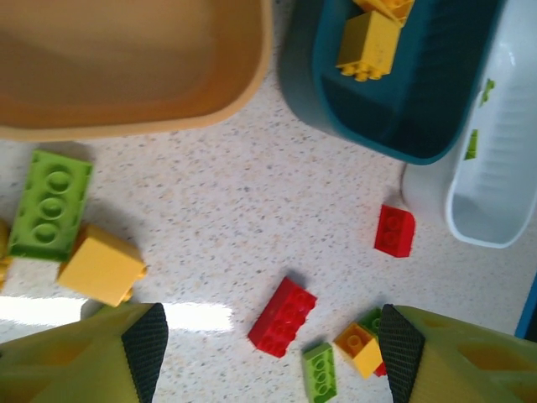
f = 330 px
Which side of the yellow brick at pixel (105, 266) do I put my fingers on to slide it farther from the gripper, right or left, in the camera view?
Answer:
right
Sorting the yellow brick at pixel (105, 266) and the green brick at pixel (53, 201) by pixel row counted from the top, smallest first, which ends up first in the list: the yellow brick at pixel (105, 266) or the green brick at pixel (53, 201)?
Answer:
the green brick
